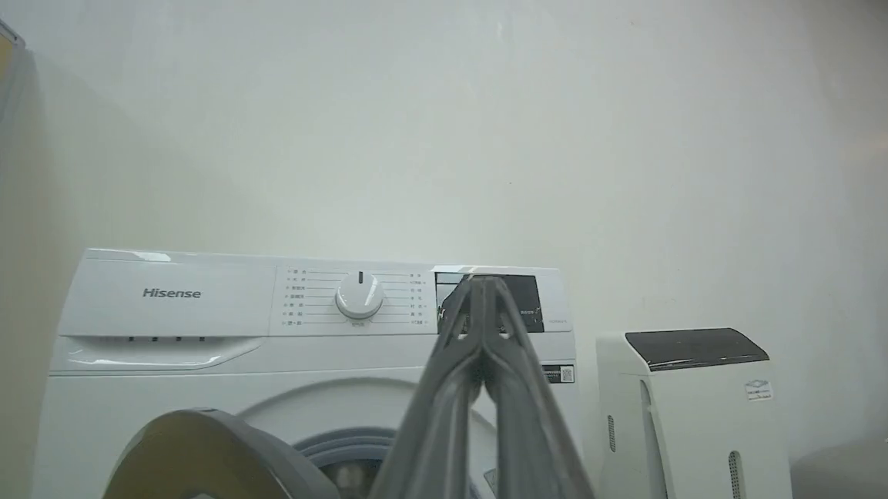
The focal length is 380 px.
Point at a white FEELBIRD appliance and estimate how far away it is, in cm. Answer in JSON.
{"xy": [696, 467], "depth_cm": 74.4}
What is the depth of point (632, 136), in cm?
110.8
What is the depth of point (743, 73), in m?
1.278
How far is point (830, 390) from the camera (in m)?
1.190
